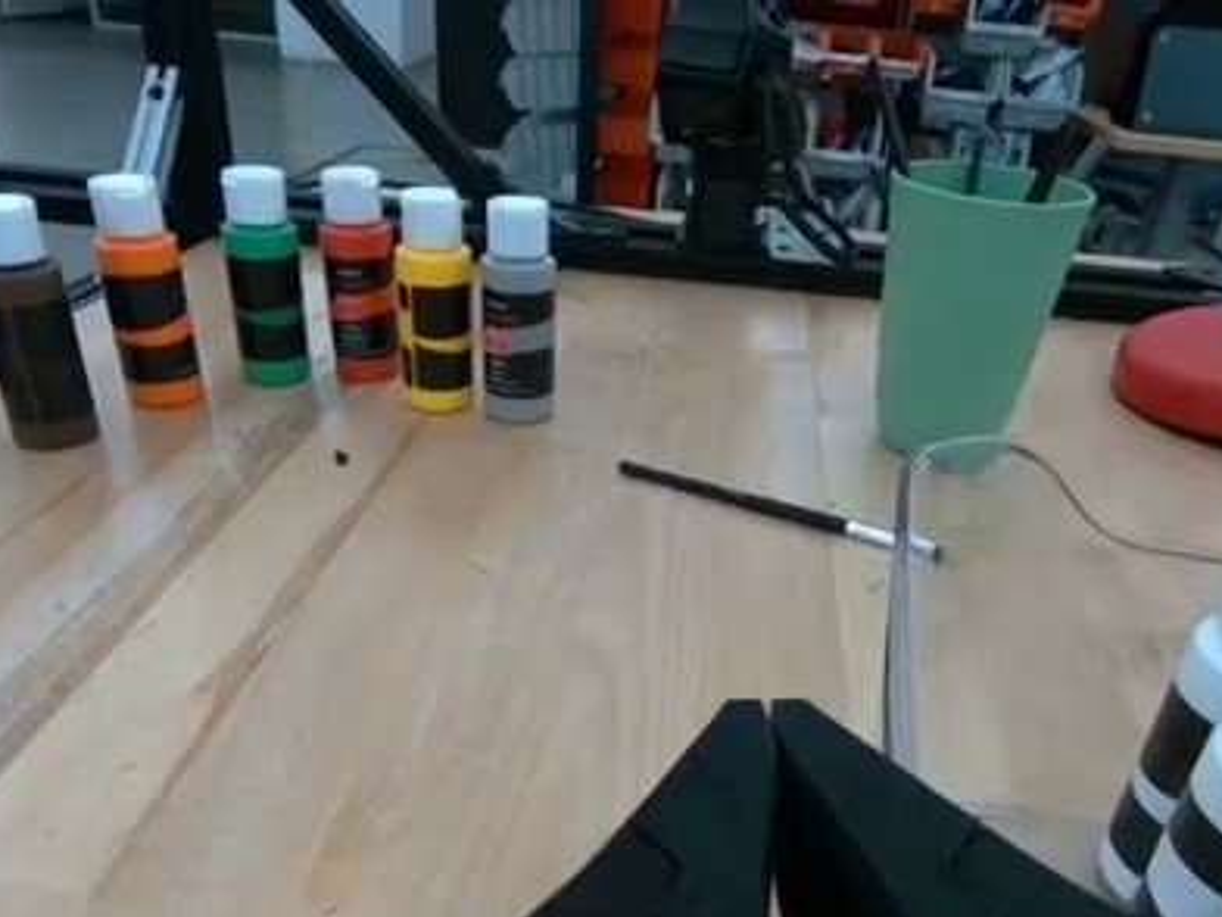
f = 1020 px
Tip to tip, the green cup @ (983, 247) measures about 121 millimeters.
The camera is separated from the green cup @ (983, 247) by 417 millimeters.
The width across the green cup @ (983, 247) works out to 73 millimeters.
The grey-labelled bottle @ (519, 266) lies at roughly 454 millimeters from the camera.
